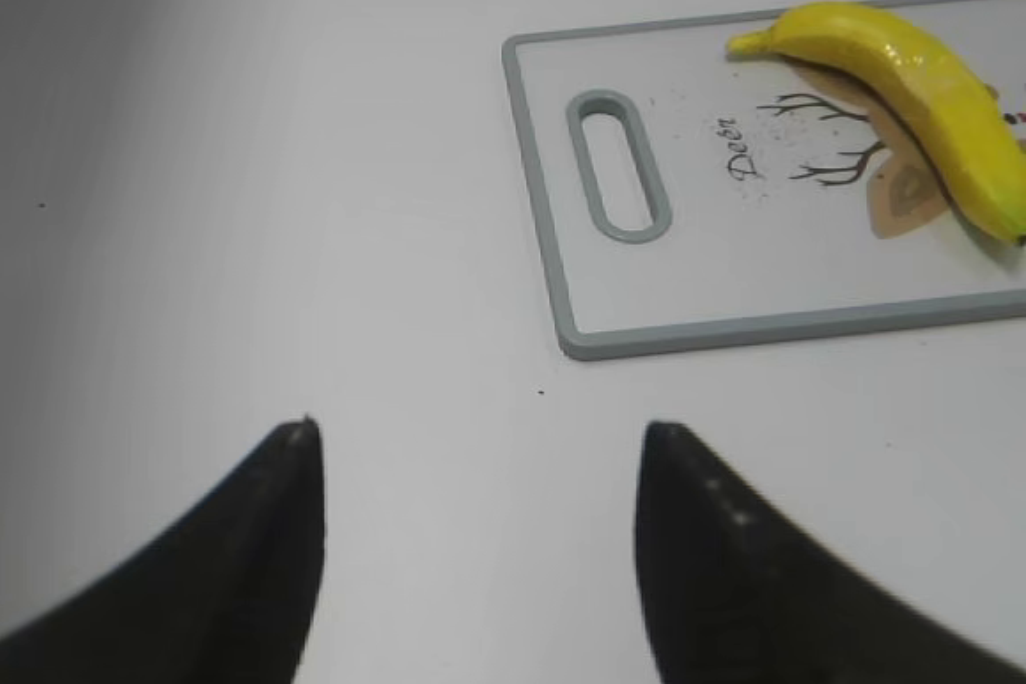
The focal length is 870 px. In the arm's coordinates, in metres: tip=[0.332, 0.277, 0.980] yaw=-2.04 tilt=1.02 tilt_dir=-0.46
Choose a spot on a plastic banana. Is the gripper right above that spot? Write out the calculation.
Plastic banana: pixel (913, 105)
Where the gripper would land: below the picture
Offset right in the picture ≈ 0.222 m
Offset up in the picture ≈ 0.290 m
Picture right, in the arm's axes = (cos(yaw), sin(yaw)) = (cos(-2.04), sin(-2.04)) = (-0.452, -0.892)
Picture up, in the arm's axes = (-sin(yaw), cos(yaw)) = (0.892, -0.452)
Move = offset right × picture right + offset up × picture up = 0.222 × (-0.452, -0.892) + 0.290 × (0.892, -0.452) = (0.158, -0.329) m
New position = tip + move = (0.332, 0.277) + (0.158, -0.329) = (0.490, -0.052) m
Length of the move = √(0.158² + (-0.329)²) = 0.365 m
Lined up (within 0.02 m)? 0.365 ≥ 0.02, so no
